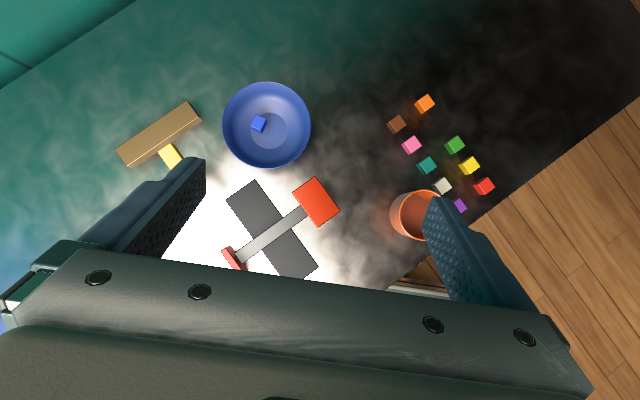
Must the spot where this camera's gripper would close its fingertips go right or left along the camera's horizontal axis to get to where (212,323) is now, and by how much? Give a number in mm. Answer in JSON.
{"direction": "left", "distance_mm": 19}

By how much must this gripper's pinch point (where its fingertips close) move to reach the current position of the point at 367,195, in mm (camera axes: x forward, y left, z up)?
(483, -95, 6)

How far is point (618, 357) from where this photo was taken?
164.9 cm

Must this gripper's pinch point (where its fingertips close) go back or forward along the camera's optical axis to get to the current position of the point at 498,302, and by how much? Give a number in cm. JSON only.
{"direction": "back", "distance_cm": 6.3}

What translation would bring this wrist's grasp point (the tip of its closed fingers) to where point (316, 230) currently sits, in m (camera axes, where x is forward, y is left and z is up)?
(0.476, 0.006, -0.062)

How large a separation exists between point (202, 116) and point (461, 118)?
1.684ft

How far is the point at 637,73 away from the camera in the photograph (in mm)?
686

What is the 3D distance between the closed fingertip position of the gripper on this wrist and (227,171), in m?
0.505

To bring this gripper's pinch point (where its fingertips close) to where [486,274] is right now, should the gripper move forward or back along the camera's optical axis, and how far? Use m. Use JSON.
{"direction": "back", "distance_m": 0.052}

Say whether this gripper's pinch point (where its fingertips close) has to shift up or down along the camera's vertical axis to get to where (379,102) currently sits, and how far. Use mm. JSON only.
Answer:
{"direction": "up", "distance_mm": 192}

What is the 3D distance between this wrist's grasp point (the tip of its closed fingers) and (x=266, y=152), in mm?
485

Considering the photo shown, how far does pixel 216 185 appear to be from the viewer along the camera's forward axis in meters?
0.632

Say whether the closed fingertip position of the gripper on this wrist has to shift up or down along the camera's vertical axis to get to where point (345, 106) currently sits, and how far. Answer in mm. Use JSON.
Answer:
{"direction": "up", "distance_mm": 183}

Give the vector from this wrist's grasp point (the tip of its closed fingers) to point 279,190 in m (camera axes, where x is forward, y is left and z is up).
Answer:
(0.474, 0.078, 0.016)

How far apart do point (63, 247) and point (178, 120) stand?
0.579 meters

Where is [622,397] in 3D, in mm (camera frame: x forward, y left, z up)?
(1644, -1514, -988)

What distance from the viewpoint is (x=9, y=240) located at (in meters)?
0.609

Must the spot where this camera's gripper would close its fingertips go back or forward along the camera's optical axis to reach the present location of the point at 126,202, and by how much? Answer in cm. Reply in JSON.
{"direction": "back", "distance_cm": 4.9}

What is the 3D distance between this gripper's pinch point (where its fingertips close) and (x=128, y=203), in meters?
0.082

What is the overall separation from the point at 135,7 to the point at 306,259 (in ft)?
1.927
